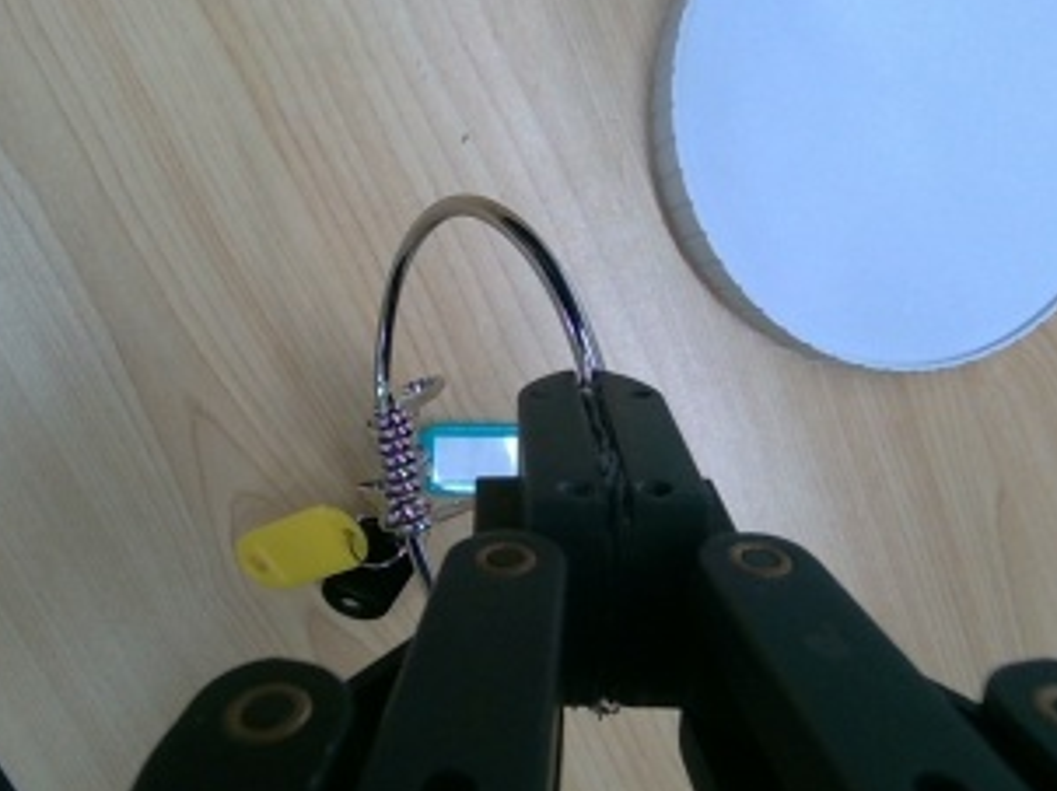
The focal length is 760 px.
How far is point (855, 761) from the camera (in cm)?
4.9
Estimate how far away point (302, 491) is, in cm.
23.2
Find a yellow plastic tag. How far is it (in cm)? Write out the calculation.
Position in the image: (302, 551)
Endpoints: (288, 514), (314, 583)
Span in the image = sqrt((314 - 288)**2 + (583 - 514)**2) = 74 px
Actual span ~ 2.2 cm
Distance = focal length * actual span / span in the image = 760 * 2.2 / 74 = 22.6 cm
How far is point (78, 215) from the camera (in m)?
0.213
